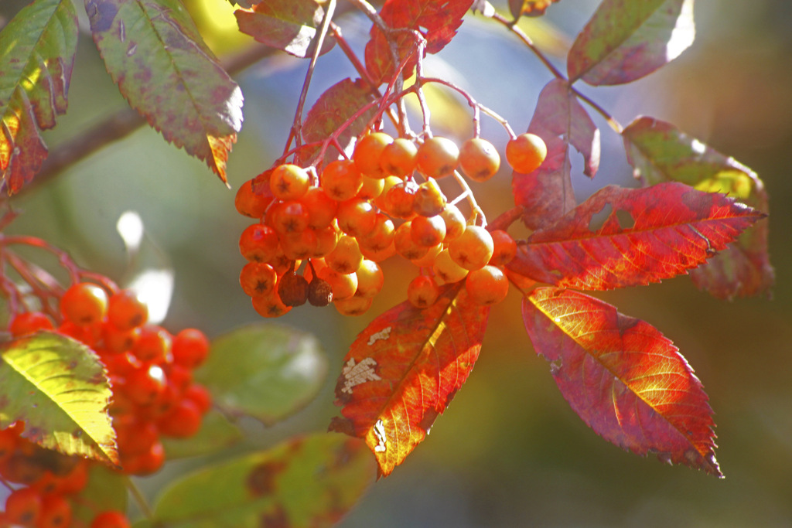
What's the orange berry at (84, 303)'s width? Answer in metres. Round it. Tell me briefly. -> The orange berry at (84, 303) has a width of 0.01 meters.
How long would the red autumn leaf at (633, 236) be if I held it up to a ruler? Answer in metres. Round it. Answer in a sentence. -> The estimate for the length of the red autumn leaf at (633, 236) is 0.05 meters.
Identify the one closer to the camera: the red autumn leaf at (633, 236) or the green leaf at (707, 175). Answer in a sentence. -> Of the red autumn leaf at (633, 236) and the green leaf at (707, 175), the lower depth value goes to the red autumn leaf.
